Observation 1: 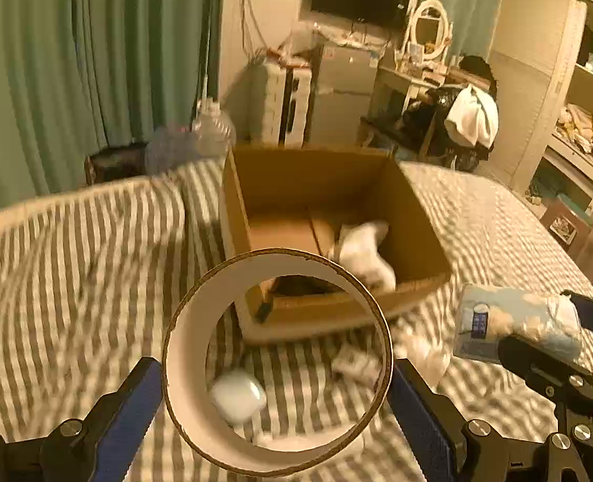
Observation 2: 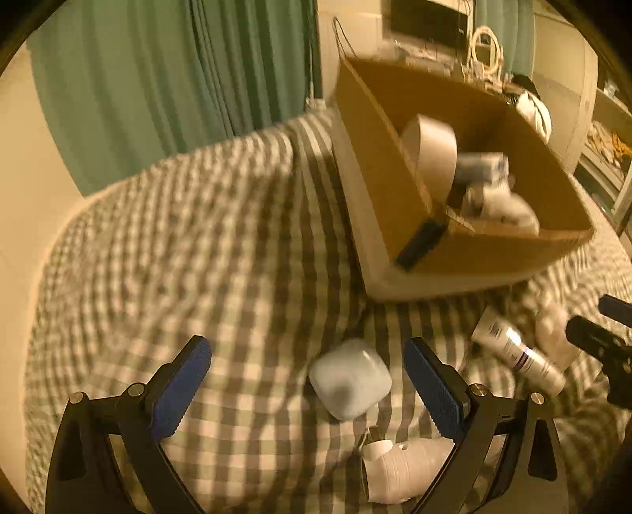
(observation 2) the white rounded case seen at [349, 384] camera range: 12.7 centimetres.
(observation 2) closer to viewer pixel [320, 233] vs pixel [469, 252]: Pixel [469, 252].
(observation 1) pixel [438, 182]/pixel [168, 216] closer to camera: Pixel [168, 216].
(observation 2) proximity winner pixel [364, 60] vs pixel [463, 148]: Pixel [364, 60].
